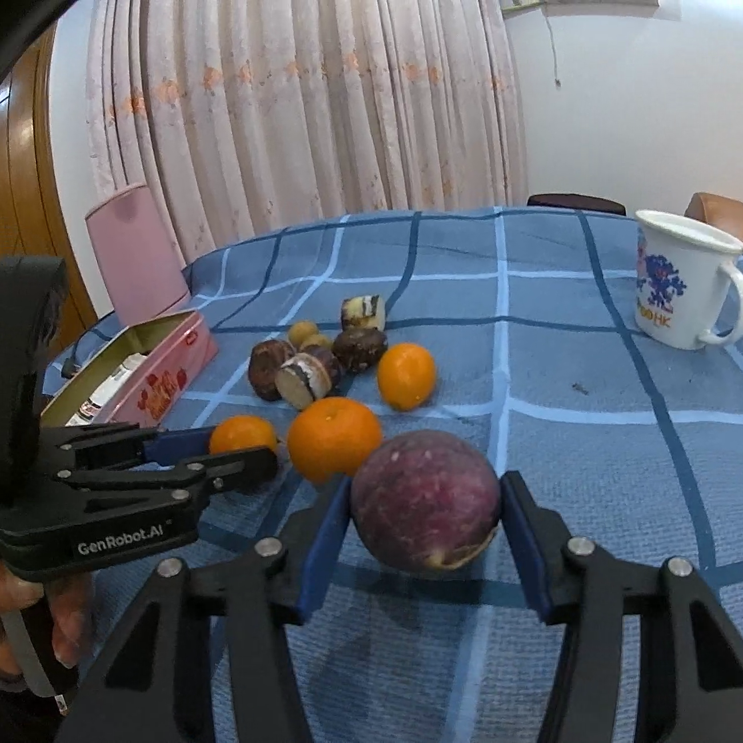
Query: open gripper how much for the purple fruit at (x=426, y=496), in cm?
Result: That'd be about 4.6 centimeters.
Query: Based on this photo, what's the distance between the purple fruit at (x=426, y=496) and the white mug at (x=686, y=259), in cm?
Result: 23.7 centimeters or so.
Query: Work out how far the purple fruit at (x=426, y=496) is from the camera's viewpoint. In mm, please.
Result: The camera is 94 millimeters from the purple fruit at (x=426, y=496).
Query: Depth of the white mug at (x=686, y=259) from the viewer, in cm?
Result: Approximately 18.1 centimeters.
